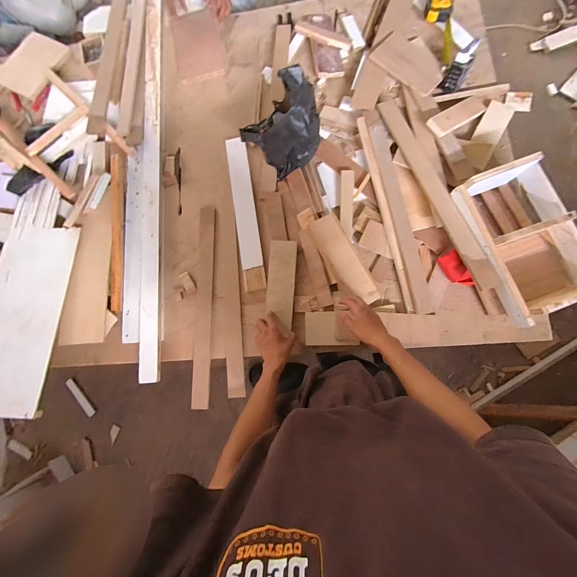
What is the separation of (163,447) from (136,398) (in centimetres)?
33.3

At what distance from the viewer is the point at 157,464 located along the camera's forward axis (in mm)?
1421

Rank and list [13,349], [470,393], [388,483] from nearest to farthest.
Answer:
[388,483], [13,349], [470,393]

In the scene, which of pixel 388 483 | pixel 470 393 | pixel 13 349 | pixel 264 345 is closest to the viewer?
pixel 388 483

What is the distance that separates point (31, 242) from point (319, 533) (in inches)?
42.93

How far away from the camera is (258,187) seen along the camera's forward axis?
0.810 meters

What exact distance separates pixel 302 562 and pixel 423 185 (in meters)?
0.776

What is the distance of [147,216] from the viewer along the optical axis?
0.818 m

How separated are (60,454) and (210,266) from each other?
1601 mm

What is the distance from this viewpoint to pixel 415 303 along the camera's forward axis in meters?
0.680

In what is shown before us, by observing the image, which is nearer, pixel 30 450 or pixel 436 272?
pixel 436 272

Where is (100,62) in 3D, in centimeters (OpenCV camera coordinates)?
(-68.4, -82.3, 93.1)

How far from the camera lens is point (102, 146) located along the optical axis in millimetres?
894

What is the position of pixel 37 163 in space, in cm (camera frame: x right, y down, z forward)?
(-84.2, -41.7, 85.7)

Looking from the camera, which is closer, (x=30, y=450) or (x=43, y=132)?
(x=43, y=132)

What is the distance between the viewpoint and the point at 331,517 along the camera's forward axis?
253 mm

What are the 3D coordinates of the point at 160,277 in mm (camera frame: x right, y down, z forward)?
(-390, -34, 783)

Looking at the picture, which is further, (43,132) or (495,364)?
(495,364)

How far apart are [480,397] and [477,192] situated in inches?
44.65

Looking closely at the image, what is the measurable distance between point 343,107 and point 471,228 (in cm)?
52.8

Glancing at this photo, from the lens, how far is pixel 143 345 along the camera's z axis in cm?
73.5

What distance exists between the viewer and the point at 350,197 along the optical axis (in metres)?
0.747

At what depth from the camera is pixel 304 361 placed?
1427 millimetres
